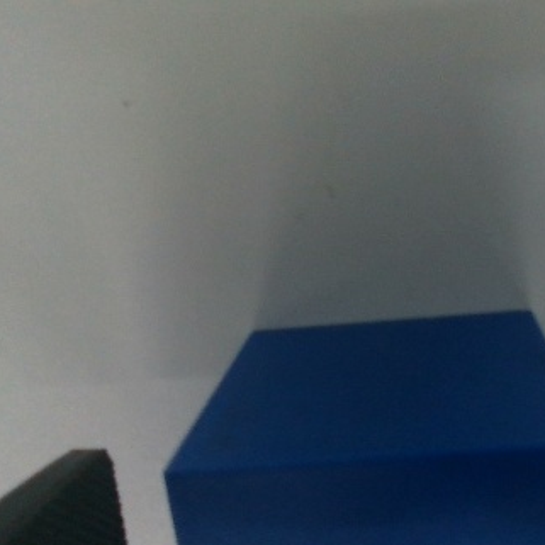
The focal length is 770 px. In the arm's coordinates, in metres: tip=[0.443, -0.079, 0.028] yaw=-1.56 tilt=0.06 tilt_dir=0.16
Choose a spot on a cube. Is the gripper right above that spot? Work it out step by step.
Cube: pixel (386, 462)
Going straight down, the gripper lands at: (402, 506)
Offset right in the image ≈ -0.003 m
Offset up in the image ≈ 0.011 m
Image right, in the arm's axes = (cos(yaw), sin(yaw)) = (cos(-1.56), sin(-1.56)) = (0.011, -1.000)
Image up, in the arm's axes = (-sin(yaw), cos(yaw)) = (1.000, 0.011)
Move = offset right · image right + offset up · image up = -0.003 · (0.011, -1.000) + 0.011 · (1.000, 0.011) = (0.011, 0.003) m
Target = tip + move = (0.443, -0.079) + (0.011, 0.003) = (0.454, -0.076) m
Distance to move = √(0.011² + 0.003²) = 0.011 m
Lined up (within 0.02 m)? 0.011 < 0.02, so yes
